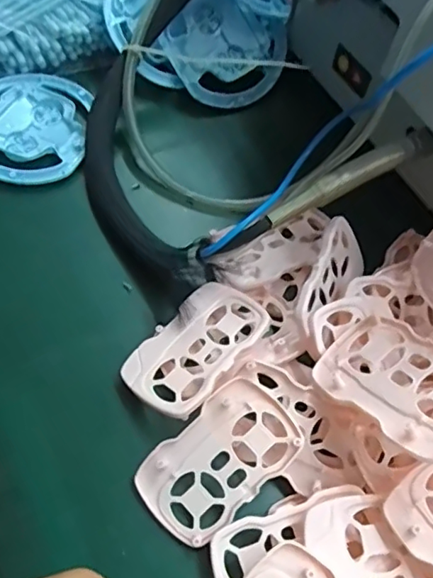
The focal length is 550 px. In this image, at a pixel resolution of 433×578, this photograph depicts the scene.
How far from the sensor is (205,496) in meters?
0.29

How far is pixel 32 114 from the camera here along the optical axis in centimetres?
42.8

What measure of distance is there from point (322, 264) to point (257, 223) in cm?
4.6

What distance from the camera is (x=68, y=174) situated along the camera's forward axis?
405mm

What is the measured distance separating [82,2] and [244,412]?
35.0 centimetres

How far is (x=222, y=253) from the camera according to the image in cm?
33.6

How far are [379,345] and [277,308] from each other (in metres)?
0.08

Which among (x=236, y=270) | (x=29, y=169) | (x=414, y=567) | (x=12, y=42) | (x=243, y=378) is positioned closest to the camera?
(x=414, y=567)

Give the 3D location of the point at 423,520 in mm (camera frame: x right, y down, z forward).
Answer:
(99, 111, 262)

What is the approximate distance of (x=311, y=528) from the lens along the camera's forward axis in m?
0.27

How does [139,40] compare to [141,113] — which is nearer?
[139,40]

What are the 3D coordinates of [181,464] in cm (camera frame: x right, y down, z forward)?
(-1.9, 9.5, 29.2)

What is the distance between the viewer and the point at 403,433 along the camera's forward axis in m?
0.26

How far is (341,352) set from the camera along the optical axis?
306mm

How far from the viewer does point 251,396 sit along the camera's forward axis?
30.3cm

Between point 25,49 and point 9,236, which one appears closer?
point 9,236

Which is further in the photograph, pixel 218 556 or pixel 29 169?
pixel 29 169

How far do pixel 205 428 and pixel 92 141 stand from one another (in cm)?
23.8

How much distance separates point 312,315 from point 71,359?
0.16 metres

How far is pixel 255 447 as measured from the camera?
291 mm

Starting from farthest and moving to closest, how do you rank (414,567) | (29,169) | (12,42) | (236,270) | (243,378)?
(12,42) → (29,169) → (236,270) → (243,378) → (414,567)

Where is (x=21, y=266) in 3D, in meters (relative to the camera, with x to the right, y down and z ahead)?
(-0.141, -0.016, 0.391)

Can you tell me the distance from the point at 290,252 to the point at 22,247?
190mm
